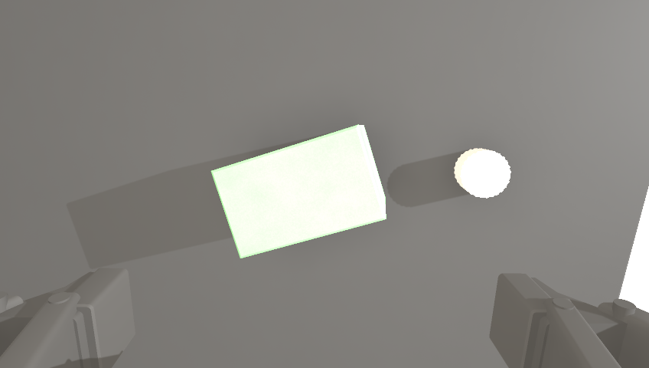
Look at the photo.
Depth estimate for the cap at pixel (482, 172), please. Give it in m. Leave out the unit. 0.243
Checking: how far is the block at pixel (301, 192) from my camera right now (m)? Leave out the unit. 0.212
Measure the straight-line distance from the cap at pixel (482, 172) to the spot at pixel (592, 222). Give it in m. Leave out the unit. 0.084
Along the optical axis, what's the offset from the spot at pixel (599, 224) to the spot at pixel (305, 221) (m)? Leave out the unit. -0.044
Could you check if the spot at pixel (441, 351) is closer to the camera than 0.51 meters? Yes.
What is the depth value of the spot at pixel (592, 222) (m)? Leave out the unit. 0.259
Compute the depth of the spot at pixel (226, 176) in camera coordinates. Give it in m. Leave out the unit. 0.217
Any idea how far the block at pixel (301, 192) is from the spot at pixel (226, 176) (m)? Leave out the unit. 0.041
